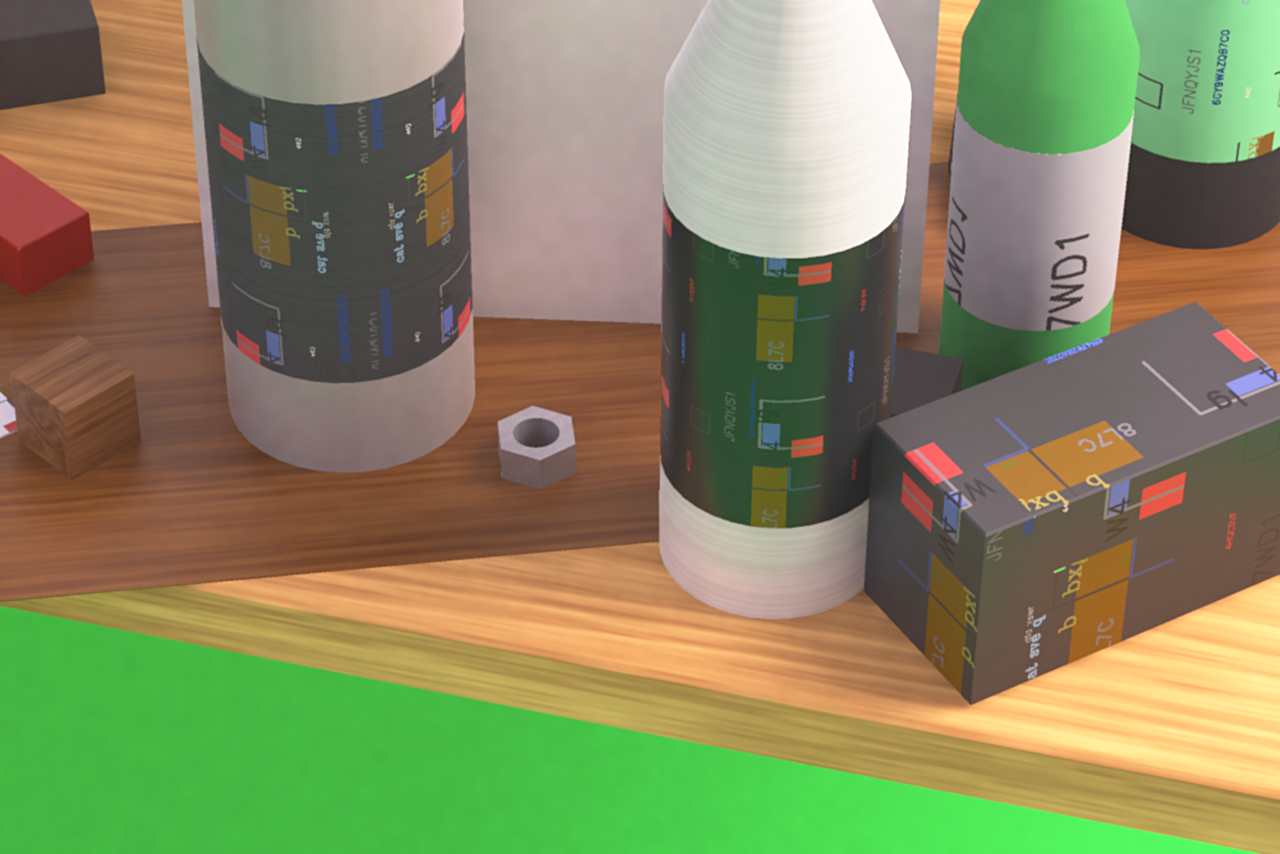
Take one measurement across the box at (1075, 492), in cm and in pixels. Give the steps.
True size ≈ 9.6 cm
Endpoints: (1027, 366), (1130, 637)
Apparent size = sqrt((1130 - 1027)^2 + (637 - 366)^2) = 290 px
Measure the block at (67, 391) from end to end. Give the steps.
True size ≈ 4.2 cm
Endpoints: (47, 353), (105, 460)
Apparent size = sqrt((105 - 47)^2 + (460 - 353)^2) = 122 px
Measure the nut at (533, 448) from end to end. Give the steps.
True size ≈ 2.6 cm
Endpoints: (499, 448), (574, 448)
Apparent size = 574 - 499 = 75 px
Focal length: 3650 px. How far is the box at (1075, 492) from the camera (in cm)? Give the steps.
Distance from the camera = focal length * true size / apparent size = 3650 * 9.6 / 290 = 120.8 cm
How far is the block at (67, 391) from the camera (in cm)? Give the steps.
Distance from the camera = focal length * true size / apparent size = 3650 * 4.2 / 122 = 125.7 cm
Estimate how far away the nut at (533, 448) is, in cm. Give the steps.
Distance from the camera = focal length * true size / apparent size = 3650 * 2.6 / 75 = 126.5 cm
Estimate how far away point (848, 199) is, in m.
1.109
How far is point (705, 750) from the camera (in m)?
2.037
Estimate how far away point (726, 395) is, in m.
1.157
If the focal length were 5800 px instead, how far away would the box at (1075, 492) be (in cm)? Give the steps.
Distance from the camera = focal length * true size / apparent size = 5800 * 9.6 / 290 = 192.0 cm
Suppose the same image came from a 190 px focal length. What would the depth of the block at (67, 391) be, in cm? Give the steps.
Distance from the camera = focal length * true size / apparent size = 190 * 4.2 / 122 = 6.5 cm
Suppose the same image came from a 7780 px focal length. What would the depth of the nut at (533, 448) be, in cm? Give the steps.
Distance from the camera = focal length * true size / apparent size = 7780 * 2.6 / 75 = 269.7 cm
